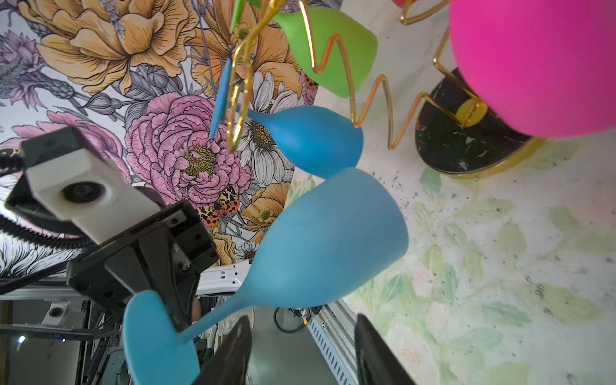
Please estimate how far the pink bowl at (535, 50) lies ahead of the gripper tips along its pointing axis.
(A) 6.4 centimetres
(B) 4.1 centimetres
(B) 4.1 centimetres
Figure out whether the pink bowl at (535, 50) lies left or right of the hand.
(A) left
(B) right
(B) right
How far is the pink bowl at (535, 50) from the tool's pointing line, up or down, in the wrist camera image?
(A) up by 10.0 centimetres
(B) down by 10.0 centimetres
(A) up by 10.0 centimetres
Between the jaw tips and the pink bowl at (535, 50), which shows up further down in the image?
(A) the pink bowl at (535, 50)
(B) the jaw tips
(B) the jaw tips
